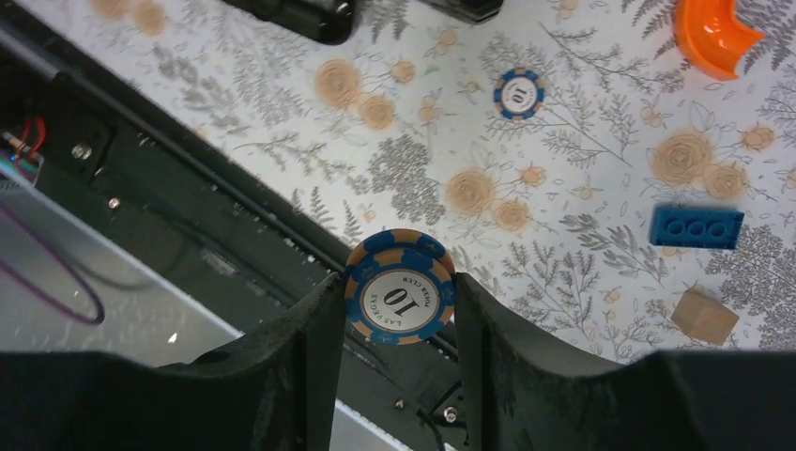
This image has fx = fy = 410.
(1) What's the depth of the poker chip seen at 518,99 in this frame (meters)?
Solution: Looks like 0.328 metres.
(2) Before I pick it up, is the poker chip seen at 518,99 wider than 0.071 metres?
Solution: no
